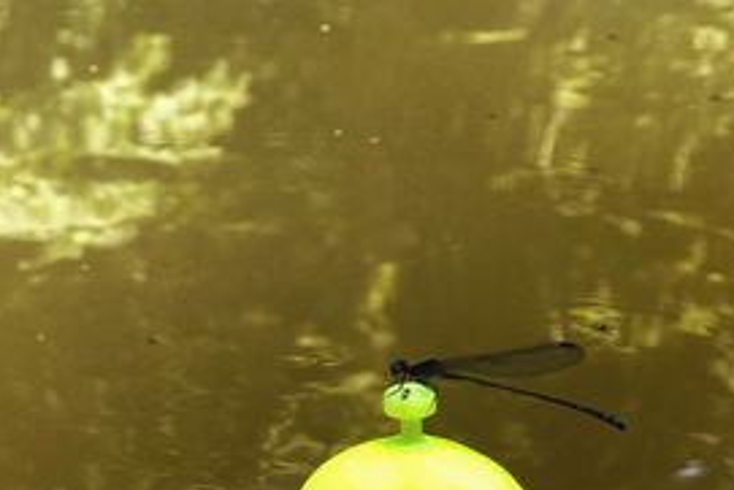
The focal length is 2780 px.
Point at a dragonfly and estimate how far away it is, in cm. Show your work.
Pixel: (505, 372)
Endpoints: (391, 364), (627, 423)
Size in the image = √((627 − 391)² + (423 − 364)²) = 243 px
True size ≈ 4.0 cm
Distance from the camera = focal length × true size / size in the image = 2780 × 4.0 / 243 = 45.8 cm
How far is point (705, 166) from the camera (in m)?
0.580
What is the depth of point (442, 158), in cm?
58.9
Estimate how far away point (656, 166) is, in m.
0.582
